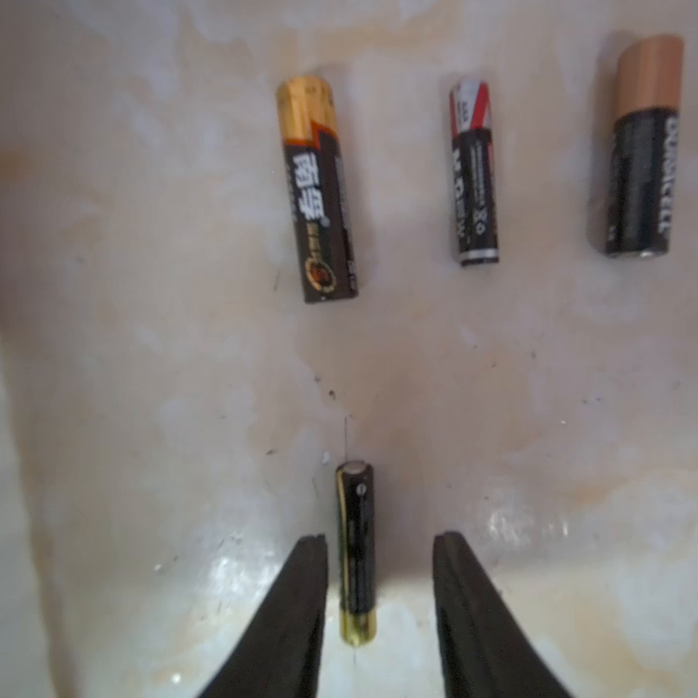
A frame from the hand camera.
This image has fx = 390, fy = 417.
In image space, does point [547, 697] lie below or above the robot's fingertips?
below
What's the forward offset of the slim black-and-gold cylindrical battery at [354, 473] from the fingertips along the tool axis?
16 millimetres
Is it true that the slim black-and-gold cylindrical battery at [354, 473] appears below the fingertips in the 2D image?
no
